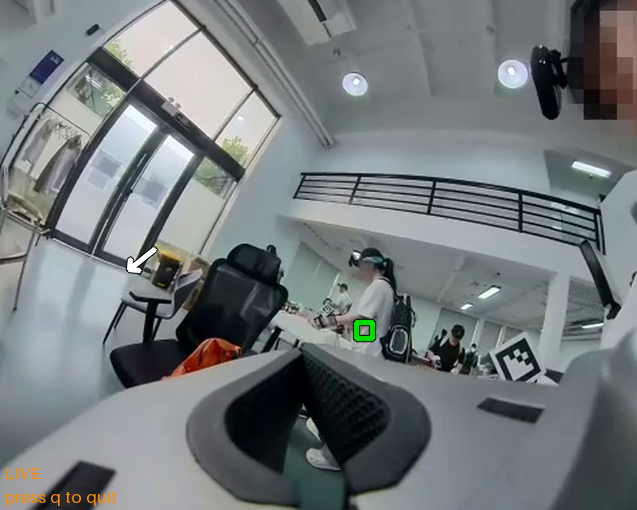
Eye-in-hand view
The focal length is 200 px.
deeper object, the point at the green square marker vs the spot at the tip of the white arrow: The spot at the tip of the white arrow.
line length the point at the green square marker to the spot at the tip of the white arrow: 3.55 m.
